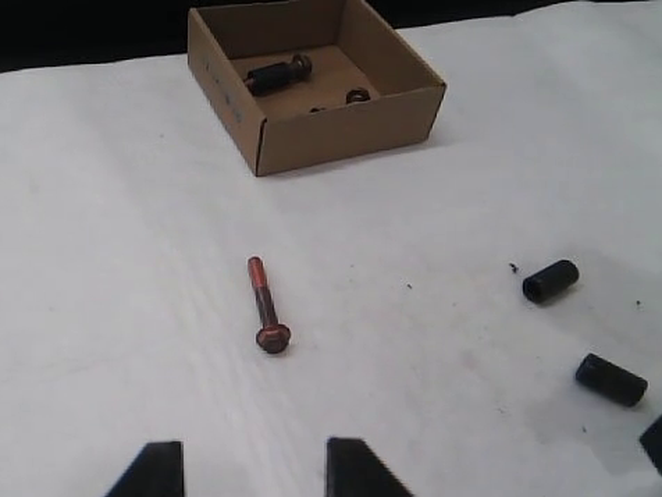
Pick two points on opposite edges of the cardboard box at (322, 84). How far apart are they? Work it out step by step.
True size ~ 17.5 cm
Edges: (205, 94), (437, 75)
Size in the image = sqrt((437 - 205)**2 + (94 - 75)**2) = 233 px
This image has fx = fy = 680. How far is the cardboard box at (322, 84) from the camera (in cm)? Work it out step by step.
Distance from the camera = focal length * true size / size in the image = 680 * 17.5 / 233 = 51.1 cm
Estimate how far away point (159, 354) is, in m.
0.386
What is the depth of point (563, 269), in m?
0.443
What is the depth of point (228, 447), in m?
0.353
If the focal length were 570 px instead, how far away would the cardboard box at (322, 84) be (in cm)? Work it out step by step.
Distance from the camera = focal length * true size / size in the image = 570 * 17.5 / 233 = 42.8 cm
